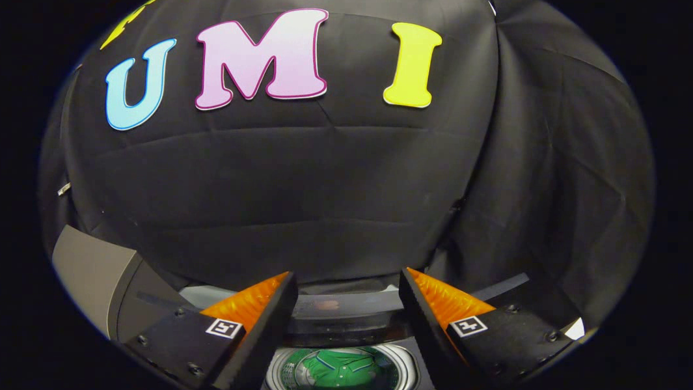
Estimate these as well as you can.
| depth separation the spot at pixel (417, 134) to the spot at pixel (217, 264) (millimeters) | 193 |
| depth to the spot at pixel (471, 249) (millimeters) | 773 |
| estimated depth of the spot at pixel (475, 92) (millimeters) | 531 |
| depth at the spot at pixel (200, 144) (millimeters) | 493 |
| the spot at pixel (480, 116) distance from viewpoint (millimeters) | 588 |
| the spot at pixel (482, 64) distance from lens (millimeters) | 465 |
